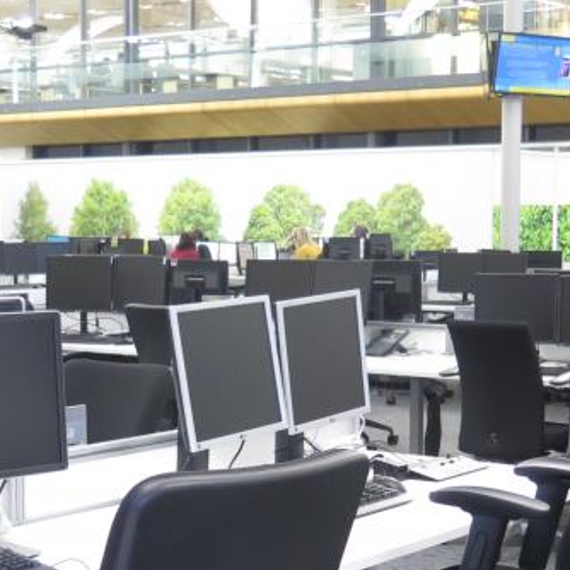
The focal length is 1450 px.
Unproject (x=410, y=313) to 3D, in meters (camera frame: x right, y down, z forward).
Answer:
(0.84, 0.19, 9.70)

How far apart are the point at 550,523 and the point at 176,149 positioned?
21862 mm

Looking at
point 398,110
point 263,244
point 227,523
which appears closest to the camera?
point 227,523

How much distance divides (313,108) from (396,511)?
60.0 feet

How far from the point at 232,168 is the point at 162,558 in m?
18.9

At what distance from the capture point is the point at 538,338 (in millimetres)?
8209

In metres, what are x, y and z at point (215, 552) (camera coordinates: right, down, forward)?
(-0.11, 0.42, 2.25)

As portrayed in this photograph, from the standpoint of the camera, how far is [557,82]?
1360 cm

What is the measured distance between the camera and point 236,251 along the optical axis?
1824 centimetres

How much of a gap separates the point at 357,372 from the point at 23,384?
1411 millimetres

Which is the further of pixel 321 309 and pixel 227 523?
pixel 321 309

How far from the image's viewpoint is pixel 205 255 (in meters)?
14.9

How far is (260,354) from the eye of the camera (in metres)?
4.12

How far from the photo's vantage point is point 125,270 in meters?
10.1

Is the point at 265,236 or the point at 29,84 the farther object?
the point at 29,84

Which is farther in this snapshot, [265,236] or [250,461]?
[265,236]

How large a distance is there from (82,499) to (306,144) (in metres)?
20.5

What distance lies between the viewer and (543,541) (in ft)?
13.0

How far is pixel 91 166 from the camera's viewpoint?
23.1 metres

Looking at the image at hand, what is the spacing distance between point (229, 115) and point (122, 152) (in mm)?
3789

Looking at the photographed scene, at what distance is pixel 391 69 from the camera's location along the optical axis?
21.0m

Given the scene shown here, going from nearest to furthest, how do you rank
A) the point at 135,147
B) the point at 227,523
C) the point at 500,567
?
the point at 227,523
the point at 500,567
the point at 135,147

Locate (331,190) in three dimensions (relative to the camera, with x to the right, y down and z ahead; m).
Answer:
(0.63, -1.27, 19.72)
